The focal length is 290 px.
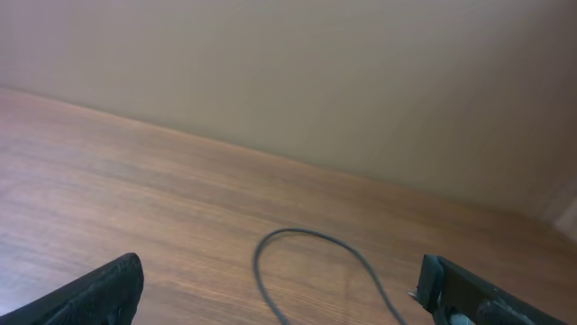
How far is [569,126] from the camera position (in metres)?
0.557

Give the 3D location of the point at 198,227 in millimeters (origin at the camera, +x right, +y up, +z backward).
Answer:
(-114, -87, -382)

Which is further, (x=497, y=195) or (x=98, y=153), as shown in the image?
(x=497, y=195)

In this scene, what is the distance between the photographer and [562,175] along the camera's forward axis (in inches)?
23.49

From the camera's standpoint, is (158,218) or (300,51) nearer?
(158,218)

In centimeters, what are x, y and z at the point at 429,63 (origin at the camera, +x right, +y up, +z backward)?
(26.9, 18.3, -54.4)

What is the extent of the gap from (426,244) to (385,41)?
36.2 centimetres

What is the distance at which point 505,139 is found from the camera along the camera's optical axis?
58.2 cm

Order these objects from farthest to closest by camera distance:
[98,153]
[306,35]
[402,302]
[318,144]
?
[318,144] > [306,35] > [98,153] > [402,302]

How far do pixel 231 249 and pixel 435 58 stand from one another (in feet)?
1.612

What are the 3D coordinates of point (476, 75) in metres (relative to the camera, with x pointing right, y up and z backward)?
(0.357, 0.161, -0.541)

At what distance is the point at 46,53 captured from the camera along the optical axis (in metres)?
0.629

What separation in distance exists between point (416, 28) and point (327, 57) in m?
0.163

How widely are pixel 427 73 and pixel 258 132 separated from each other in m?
0.357

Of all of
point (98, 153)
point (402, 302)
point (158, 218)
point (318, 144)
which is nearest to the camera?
point (402, 302)

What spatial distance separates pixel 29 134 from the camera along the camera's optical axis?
50.3 cm

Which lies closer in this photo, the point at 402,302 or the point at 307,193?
the point at 402,302

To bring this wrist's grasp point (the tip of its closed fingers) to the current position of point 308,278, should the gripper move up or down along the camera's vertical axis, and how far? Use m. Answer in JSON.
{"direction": "down", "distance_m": 0.103}

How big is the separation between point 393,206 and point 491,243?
0.173 meters

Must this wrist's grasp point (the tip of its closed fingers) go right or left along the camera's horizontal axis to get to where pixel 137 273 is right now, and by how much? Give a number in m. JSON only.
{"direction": "left", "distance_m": 0.046}

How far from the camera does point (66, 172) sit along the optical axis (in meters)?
0.428

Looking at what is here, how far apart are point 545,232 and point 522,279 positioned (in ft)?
0.777

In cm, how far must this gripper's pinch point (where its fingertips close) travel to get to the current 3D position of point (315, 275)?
27.7

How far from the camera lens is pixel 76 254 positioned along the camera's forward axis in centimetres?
30.5

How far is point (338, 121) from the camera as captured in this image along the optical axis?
0.612m

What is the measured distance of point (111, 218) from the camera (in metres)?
0.364

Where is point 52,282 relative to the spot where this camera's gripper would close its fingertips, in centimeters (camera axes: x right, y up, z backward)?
(-21.9, -7.8, -17.8)
